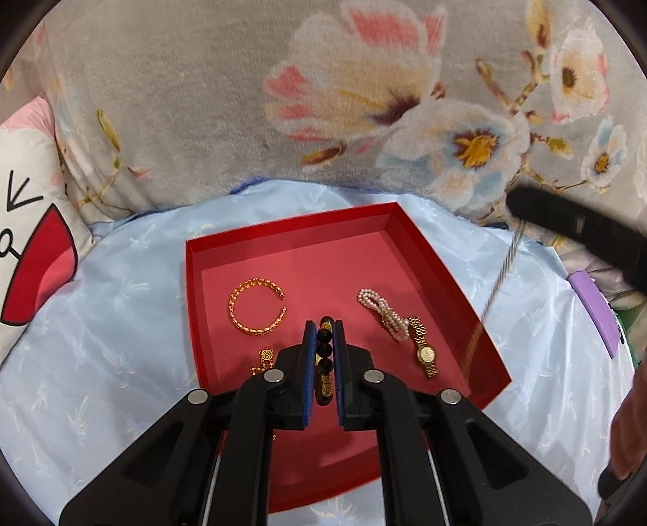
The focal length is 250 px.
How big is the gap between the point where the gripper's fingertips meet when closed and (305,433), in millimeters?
116

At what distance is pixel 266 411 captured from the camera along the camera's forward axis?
0.06 meters

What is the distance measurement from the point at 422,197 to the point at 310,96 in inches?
8.22

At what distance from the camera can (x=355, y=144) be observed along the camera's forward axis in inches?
10.61

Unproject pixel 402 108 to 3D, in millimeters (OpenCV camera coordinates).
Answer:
(86, -169, 225)

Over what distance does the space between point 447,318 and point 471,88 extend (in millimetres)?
261

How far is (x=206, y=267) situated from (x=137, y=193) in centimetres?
19.3

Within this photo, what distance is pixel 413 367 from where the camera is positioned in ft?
0.72

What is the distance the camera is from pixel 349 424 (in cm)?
6.5

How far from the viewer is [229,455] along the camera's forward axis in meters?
0.04

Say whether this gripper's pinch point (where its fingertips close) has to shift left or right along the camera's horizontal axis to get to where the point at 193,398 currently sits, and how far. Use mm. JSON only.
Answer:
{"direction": "left", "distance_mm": 42}

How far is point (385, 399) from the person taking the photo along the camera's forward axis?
2.56 inches

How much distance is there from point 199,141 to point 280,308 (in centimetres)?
22.1

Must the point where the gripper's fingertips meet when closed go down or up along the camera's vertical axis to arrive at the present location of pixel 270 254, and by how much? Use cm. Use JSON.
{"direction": "up", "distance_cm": 4.4}

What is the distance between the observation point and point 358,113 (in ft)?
0.77

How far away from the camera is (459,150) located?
259mm

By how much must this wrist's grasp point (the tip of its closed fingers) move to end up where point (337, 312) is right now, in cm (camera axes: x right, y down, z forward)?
(1.4, 1.5, 11.6)

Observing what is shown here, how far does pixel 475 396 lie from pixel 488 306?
0.12 meters

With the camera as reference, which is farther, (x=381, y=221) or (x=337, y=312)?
(x=381, y=221)

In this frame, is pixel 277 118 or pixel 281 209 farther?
pixel 281 209

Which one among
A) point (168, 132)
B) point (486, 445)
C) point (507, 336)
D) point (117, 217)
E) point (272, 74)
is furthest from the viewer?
point (117, 217)

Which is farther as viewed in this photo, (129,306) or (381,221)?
(381,221)

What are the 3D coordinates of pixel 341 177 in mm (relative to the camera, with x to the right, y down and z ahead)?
(23, -112, 315)

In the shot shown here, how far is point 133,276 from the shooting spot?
0.772 ft

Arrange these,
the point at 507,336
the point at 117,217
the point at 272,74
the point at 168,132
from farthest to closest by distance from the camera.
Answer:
the point at 117,217, the point at 507,336, the point at 168,132, the point at 272,74

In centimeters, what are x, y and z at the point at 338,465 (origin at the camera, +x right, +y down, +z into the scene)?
(1.2, 16.8, 15.6)

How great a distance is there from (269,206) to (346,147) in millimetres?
121
